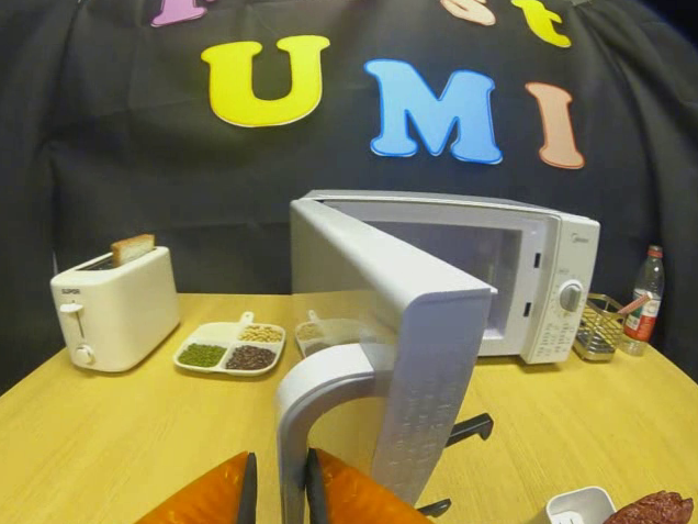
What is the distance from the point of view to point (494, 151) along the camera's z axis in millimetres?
827

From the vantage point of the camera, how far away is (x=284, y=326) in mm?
607

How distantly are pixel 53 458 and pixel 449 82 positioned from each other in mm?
1100

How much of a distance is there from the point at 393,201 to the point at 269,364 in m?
0.29

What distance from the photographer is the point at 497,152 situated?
828 mm

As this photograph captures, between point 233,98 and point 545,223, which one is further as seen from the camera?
point 233,98

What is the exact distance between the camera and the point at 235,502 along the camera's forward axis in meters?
0.08

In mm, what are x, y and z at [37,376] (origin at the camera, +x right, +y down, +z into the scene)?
(-469, 184, 368)

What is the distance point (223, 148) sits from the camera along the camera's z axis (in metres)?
0.78

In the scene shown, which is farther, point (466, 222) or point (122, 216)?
point (122, 216)

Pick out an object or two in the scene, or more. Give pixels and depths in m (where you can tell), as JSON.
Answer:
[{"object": "white microwave", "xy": [545, 267], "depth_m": 0.429}, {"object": "white toaster", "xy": [114, 312], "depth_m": 0.395}, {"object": "wire basket", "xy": [600, 327]}, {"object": "bottle", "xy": [645, 300]}]

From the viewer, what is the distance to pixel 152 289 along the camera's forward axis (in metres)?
0.49

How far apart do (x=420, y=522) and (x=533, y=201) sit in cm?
94.7

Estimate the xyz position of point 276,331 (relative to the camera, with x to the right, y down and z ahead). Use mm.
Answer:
(-119, 130, 572)

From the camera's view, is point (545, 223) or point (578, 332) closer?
point (545, 223)

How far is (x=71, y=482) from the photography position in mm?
192

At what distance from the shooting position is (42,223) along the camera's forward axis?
25.93 inches

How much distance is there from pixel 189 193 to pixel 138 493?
2.430ft
